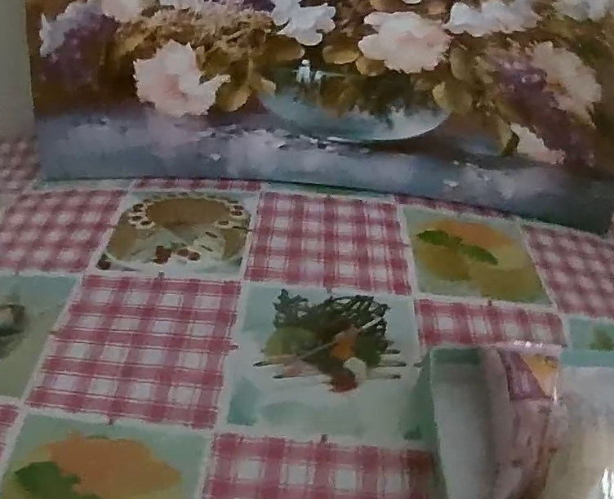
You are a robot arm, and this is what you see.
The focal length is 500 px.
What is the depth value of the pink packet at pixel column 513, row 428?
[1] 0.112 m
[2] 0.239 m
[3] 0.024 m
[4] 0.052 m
[2] 0.239 m
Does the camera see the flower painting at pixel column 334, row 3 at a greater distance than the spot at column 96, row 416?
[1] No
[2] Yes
[2] Yes
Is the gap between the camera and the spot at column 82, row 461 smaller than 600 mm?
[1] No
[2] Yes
[2] Yes
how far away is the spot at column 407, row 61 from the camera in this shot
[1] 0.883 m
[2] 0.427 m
[2] 0.427 m
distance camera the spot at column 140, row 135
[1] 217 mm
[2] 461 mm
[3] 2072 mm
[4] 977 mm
[2] 461 mm
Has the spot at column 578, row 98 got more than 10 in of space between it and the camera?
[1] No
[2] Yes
[2] Yes
